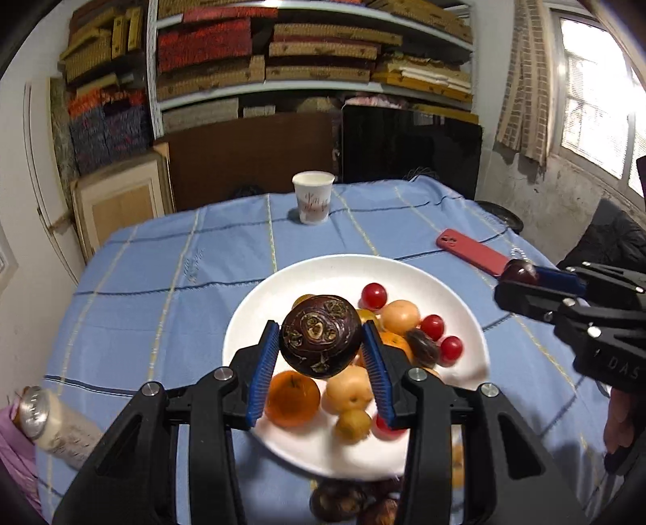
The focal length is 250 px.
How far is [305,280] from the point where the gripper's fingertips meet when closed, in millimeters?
171

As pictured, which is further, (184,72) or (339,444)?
(184,72)

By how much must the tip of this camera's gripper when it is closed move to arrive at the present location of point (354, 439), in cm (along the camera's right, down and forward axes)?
(2.7, 9.8, 2.5)

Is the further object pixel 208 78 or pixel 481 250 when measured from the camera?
pixel 208 78

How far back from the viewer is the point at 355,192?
554mm

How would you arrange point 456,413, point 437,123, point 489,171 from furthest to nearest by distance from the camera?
point 489,171, point 437,123, point 456,413

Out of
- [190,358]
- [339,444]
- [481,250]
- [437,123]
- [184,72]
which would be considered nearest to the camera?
[339,444]

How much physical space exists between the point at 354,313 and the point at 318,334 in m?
0.02

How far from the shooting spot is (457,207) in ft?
1.65

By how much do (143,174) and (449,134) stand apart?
1674 mm

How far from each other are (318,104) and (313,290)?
116.4cm

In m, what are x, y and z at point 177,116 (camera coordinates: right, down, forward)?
(-0.694, -0.731, 0.907)

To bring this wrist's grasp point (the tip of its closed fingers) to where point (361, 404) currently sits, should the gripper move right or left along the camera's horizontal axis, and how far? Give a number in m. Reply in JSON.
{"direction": "right", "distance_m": 0.034}

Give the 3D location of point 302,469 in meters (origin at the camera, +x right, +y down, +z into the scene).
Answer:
(-0.014, 0.165, 0.151)

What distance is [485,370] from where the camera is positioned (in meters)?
0.18

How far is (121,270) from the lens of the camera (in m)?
0.34

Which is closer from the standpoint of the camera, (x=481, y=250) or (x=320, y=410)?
(x=320, y=410)

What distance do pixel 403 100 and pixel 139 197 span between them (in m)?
1.53

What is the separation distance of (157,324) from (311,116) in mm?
1150

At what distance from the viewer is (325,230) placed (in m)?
0.44

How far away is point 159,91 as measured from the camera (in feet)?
2.53

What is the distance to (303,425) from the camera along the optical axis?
0.17 metres

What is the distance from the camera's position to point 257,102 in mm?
1027

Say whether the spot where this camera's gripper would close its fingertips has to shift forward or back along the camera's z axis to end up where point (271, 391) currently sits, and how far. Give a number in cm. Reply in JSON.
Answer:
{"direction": "forward", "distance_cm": 3.6}

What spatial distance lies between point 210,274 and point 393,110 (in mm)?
1200

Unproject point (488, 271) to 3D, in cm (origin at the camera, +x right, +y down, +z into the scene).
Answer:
(27.9, 0.9, 34.1)

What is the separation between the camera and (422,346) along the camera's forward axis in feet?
0.64
